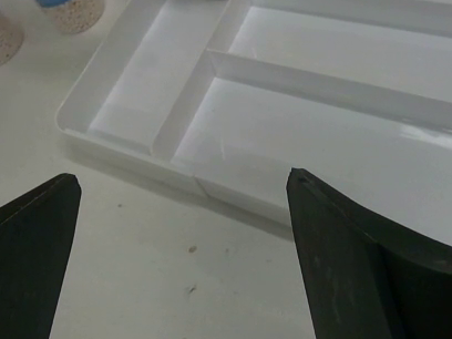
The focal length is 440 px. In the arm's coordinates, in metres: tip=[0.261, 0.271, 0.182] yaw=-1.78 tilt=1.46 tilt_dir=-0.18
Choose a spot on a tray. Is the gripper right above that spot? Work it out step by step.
Tray: at (156, 45)
Where the gripper would land: (266, 288)
Error right in the image ≈ -0.080 m
Error up in the image ≈ 0.222 m
Image right, in the arm's axes = (cos(yaw), sin(yaw)) = (cos(-1.78), sin(-1.78)) = (-0.208, -0.978)
Image up, in the arm's axes = (-sin(yaw), cos(yaw)) = (0.978, -0.208)
Move = error right · image right + error up · image up = -0.080 · (-0.208, -0.978) + 0.222 · (0.978, -0.208) = (0.234, 0.032) m
New position = tip + move = (0.261, 0.271) + (0.234, 0.032) = (0.495, 0.303) m
Distance to move = √(0.234² + 0.032²) = 0.236 m
Lined up (within 0.02 m)? 0.236 ≥ 0.02, so no
